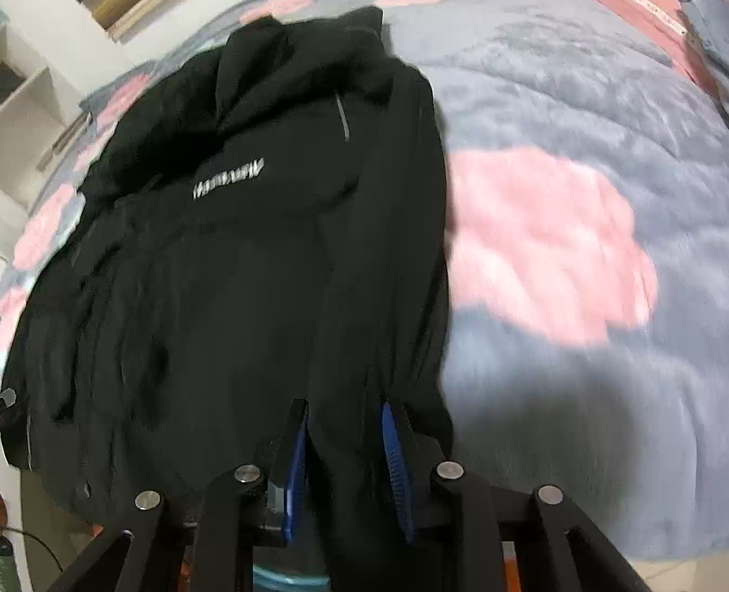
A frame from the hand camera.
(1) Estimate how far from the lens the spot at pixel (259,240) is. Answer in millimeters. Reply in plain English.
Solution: Roughly 179mm.
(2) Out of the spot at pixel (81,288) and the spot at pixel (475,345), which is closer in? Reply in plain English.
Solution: The spot at pixel (475,345) is closer.
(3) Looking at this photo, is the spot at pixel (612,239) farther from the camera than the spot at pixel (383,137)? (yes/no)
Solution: no
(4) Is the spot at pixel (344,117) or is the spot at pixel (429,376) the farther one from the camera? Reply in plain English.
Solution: The spot at pixel (344,117) is deeper.
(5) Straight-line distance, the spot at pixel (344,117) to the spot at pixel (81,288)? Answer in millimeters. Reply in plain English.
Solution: Somewhere around 288mm.
